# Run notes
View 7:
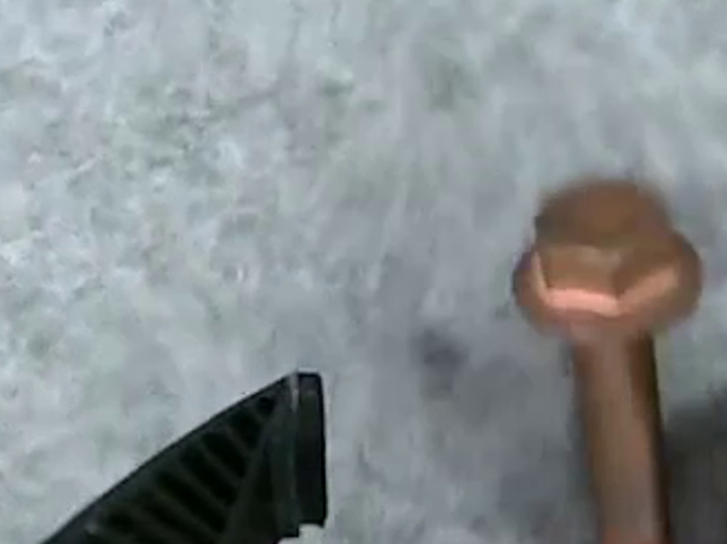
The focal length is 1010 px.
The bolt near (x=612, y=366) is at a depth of 122 millimetres.
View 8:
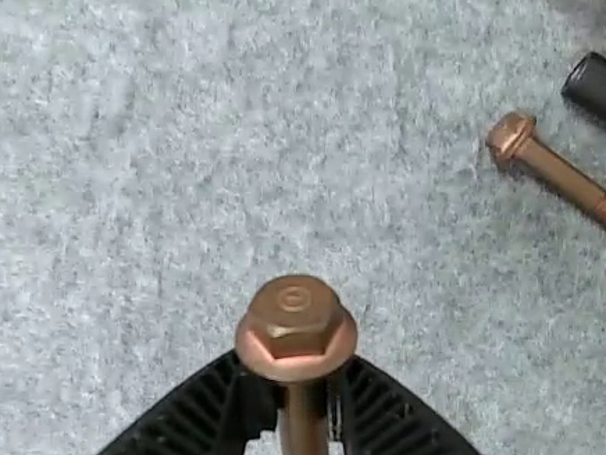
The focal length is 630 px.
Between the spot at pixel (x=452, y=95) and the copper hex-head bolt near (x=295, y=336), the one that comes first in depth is the copper hex-head bolt near (x=295, y=336).
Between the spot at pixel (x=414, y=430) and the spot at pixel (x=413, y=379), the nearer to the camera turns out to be the spot at pixel (x=414, y=430).
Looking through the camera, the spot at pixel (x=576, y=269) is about 227 millimetres away.
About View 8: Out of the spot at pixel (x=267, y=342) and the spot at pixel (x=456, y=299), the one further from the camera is the spot at pixel (x=456, y=299).
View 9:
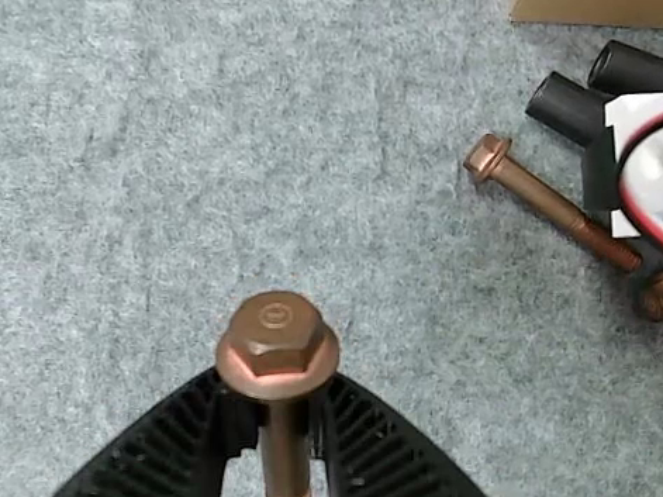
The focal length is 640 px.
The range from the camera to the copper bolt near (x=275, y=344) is 111 millimetres.
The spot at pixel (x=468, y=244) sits 245 millimetres from the camera.
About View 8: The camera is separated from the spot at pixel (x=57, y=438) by 240 millimetres.
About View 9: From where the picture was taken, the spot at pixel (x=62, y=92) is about 258 millimetres away.
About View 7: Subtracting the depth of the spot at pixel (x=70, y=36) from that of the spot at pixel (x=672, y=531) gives 26 millimetres.
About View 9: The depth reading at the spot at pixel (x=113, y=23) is 262 millimetres.
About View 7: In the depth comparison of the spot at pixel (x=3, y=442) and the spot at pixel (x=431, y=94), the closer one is the spot at pixel (x=431, y=94).
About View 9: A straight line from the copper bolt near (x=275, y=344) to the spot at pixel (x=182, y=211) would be 150 millimetres long.
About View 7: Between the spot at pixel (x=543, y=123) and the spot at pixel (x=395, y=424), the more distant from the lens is the spot at pixel (x=395, y=424).
